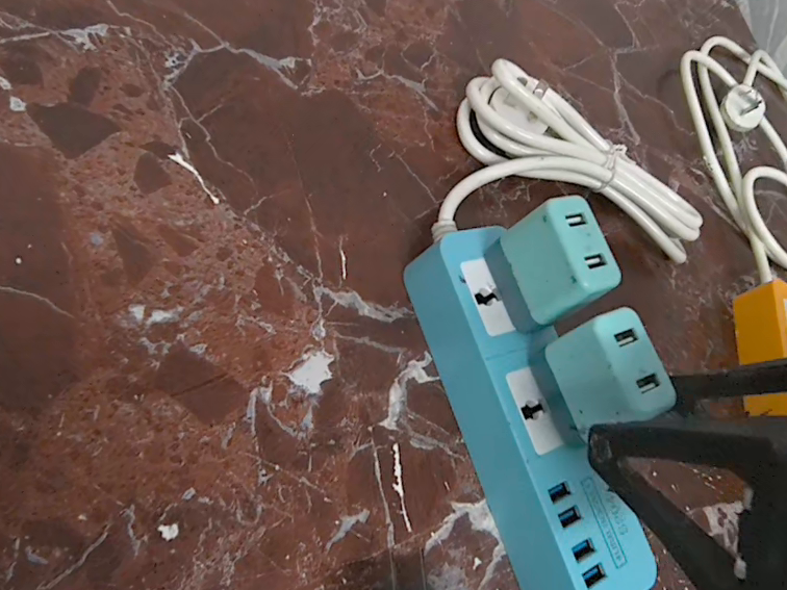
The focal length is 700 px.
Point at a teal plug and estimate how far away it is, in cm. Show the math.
Pixel: (606, 367)
Edge pixels: (560, 399), (655, 352)
Apparent span = √((655 - 560)² + (399 - 352)²) = 106 px
Actual span ≈ 4.1 cm
Distance from the camera = focal length · actual span / apparent span = 700 · 4.1 / 106 = 27.1 cm
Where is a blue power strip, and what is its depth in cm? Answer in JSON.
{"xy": [579, 549], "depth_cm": 28.3}
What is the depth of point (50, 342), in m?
0.238
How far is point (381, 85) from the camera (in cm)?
38.3
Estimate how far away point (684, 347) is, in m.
0.425
